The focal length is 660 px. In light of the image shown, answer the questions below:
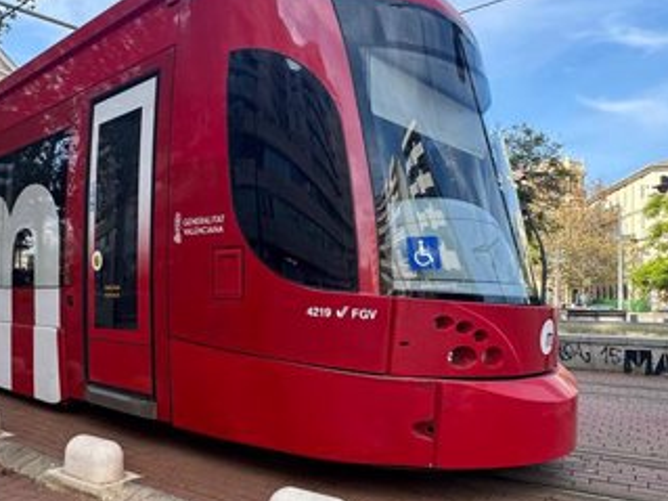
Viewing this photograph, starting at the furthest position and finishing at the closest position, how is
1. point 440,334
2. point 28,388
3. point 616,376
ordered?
point 616,376, point 28,388, point 440,334

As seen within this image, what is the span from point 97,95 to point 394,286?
3.42m

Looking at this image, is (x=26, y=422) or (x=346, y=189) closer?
(x=346, y=189)

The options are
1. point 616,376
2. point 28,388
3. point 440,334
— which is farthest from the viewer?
point 616,376

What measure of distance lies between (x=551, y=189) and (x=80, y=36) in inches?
713

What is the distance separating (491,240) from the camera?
448 centimetres

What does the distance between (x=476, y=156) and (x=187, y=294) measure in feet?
7.41

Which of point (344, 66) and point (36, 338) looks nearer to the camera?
point (344, 66)

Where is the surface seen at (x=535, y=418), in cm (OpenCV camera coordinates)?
(124, 105, 413)

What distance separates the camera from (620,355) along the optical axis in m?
12.3

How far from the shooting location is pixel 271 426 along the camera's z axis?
4277mm

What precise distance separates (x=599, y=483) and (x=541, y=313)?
1.38m

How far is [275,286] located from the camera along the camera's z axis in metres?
4.27

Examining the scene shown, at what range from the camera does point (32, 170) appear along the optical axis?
6.62m

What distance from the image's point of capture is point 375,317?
3.99m

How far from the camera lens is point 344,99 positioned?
423 cm

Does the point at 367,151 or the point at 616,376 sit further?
the point at 616,376

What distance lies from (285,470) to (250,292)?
57.9 inches

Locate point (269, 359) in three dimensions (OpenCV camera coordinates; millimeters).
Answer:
(-437, 720, 4272)

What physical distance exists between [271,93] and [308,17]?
549 mm

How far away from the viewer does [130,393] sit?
17.1 feet

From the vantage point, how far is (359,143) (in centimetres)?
416

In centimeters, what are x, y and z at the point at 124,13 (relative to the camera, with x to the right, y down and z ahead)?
(-178, -199, 557)
